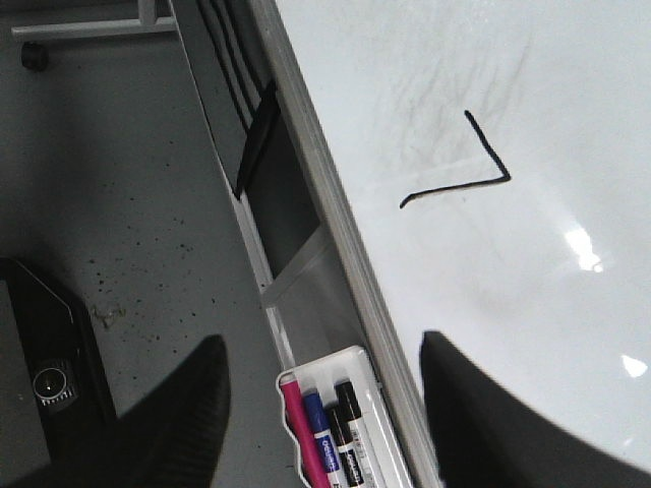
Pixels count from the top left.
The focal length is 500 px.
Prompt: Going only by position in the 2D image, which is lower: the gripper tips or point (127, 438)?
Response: Point (127, 438) is lower in the 2D image.

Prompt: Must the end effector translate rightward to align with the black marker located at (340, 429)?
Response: Yes.

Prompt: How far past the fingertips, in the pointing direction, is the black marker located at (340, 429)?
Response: Around 9.5 in to go.

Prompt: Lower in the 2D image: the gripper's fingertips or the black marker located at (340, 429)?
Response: The black marker located at (340, 429) is lower in the 2D image.

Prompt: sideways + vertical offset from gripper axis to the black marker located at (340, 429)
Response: Move the gripper 0.5 in to the right and 9.3 in down.

